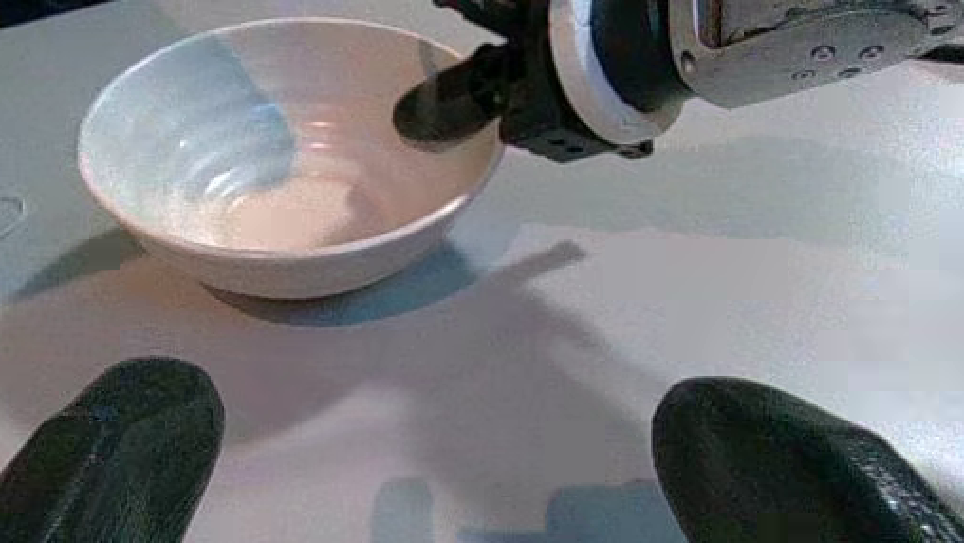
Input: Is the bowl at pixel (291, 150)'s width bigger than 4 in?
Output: yes
